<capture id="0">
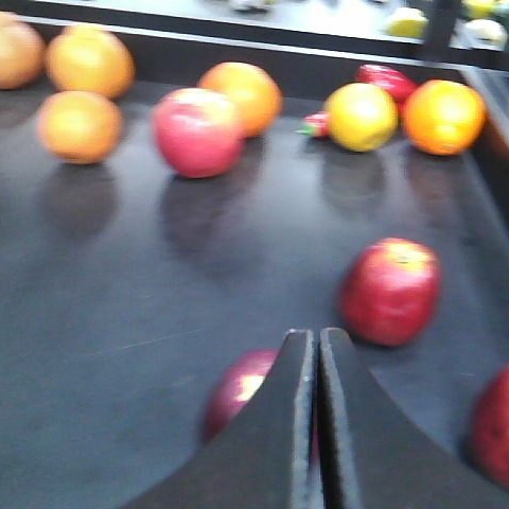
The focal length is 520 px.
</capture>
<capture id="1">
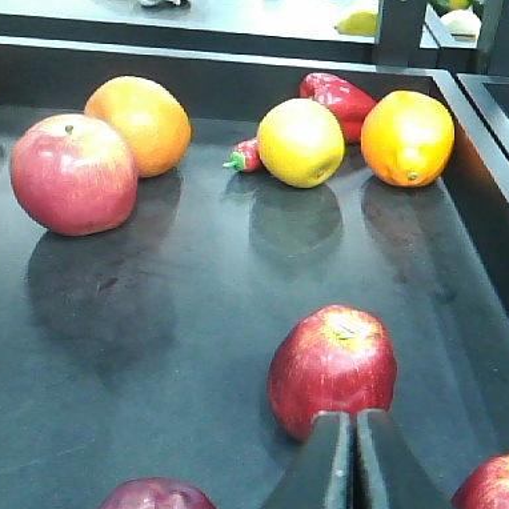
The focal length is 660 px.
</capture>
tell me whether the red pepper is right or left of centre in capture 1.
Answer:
right
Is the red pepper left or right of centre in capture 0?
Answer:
right
